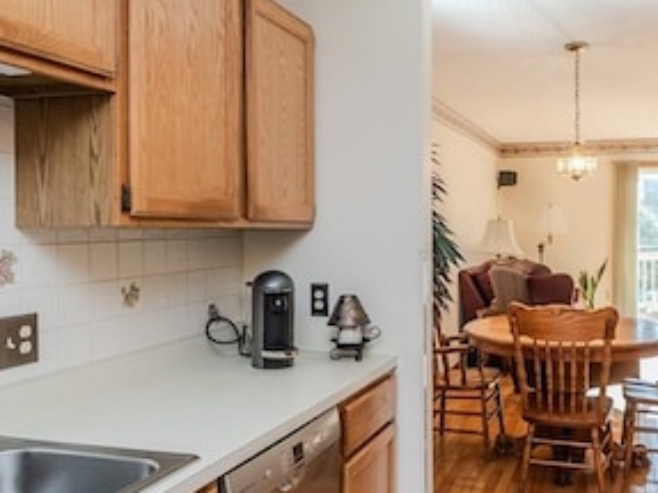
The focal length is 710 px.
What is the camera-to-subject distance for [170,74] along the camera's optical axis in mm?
1884

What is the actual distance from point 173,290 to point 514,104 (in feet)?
13.0

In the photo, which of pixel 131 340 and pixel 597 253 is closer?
pixel 131 340

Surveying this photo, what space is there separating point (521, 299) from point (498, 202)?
2.09 metres

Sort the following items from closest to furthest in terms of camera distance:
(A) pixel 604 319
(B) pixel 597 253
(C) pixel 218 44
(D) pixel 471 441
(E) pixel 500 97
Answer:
(C) pixel 218 44 → (A) pixel 604 319 → (D) pixel 471 441 → (E) pixel 500 97 → (B) pixel 597 253

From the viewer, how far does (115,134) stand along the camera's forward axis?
172cm

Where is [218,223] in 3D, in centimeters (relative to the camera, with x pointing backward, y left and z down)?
(-212, 31, -7)

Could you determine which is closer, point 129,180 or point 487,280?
point 129,180

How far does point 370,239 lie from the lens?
2.55m

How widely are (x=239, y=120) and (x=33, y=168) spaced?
2.04 ft

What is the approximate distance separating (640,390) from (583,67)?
2118mm

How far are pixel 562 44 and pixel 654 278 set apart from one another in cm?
488

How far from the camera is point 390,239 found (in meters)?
2.52

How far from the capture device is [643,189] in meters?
7.70

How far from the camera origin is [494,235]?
6412 millimetres

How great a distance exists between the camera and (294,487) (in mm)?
1755

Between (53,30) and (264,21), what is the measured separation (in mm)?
911

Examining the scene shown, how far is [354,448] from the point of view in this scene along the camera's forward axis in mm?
2153

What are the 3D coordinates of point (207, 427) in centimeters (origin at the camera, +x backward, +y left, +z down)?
(-168, 27, 42)

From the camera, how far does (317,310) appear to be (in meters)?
2.61

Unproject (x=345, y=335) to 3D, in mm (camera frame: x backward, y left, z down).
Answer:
(-2439, -65, 306)

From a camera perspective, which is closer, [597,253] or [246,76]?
[246,76]

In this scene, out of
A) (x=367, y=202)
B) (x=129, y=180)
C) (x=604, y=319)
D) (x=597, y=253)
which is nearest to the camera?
(x=129, y=180)
